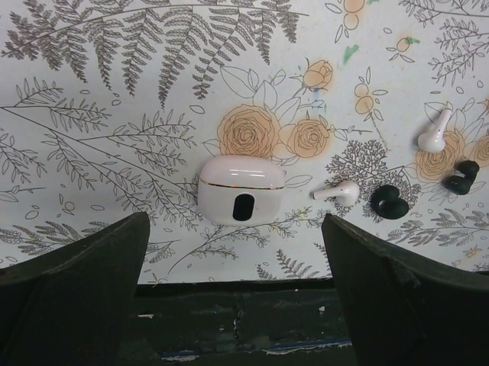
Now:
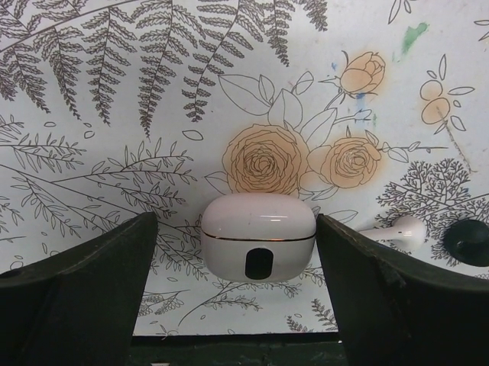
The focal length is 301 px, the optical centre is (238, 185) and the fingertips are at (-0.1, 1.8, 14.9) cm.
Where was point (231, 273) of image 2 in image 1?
[222, 215]
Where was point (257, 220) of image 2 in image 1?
[243, 173]
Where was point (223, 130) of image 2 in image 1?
[220, 107]
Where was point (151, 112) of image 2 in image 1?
[168, 89]
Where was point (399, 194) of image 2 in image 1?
[341, 164]
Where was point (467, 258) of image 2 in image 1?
[387, 214]
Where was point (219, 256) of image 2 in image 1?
[213, 201]
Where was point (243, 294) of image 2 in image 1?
[224, 244]
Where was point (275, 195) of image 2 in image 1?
[256, 158]
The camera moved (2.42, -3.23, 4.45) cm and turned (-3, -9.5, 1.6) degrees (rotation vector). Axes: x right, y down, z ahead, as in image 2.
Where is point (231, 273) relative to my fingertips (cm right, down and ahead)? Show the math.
Match in image 1: (222, 215)
Lens distortion: small
With the camera's turn undone = (222, 215) rotated by (3, 9.5, -1.6) degrees = (273, 199)
Parallax in y = 199 - 273 = -74 px
Pixels from centre = 199 - 185 = 14 px
Depth = (focal length × move down - pixels from centre × move ahead) / parallax = (301 × (-3.23) - 14 × 4.45) / (-74) = (-972.23 - 62.3) / (-74) = -1034.53 / (-74) = 14.0 cm
Right of the camera = (x - centre x) × depth / focal length = (231 - 238) × 14.0 / 301 = -0.3 cm
Down from the camera = (y - centre y) × depth / focal length = (273 - 185) × 14.0 / 301 = 4.1 cm
Offset = (right, down, depth) - fingertips = (-0.3, 4.1, 14.0) - (-0.1, 1.8, 14.9) = (-0.2, 2.3, -0.9) cm
If I closed now, would that point be between the fingertips? yes
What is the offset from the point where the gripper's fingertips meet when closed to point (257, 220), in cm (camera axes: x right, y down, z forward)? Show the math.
Match in image 1: (243, 173)
Lens distortion: small
With the camera's turn undone = (243, 173) rotated by (3, 9.5, -1.6) degrees = (293, 156)
Parallax in y = 156 - 220 = -64 px
Pixels from centre = 156 - 185 = -29 px
Depth = (focal length × move down - pixels from centre × move ahead) / parallax = (301 × (-3.23) - (-29) × 4.45) / (-64) = (-972.23 - (-129.05)) / (-64) = -843.18 / (-64) = 13.2 cm
Right of the camera = (x - centre x) × depth / focal length = (257 - 238) × 13.2 / 301 = 0.8 cm
Down from the camera = (y - centre y) × depth / focal length = (220 - 185) × 13.2 / 301 = 1.5 cm
Offset = (right, down, depth) - fingertips = (0.8, 1.5, 13.2) - (-0.1, 1.8, 14.9) = (0.9, -0.3, -1.7) cm
If I closed now, would that point be between the fingertips? maybe
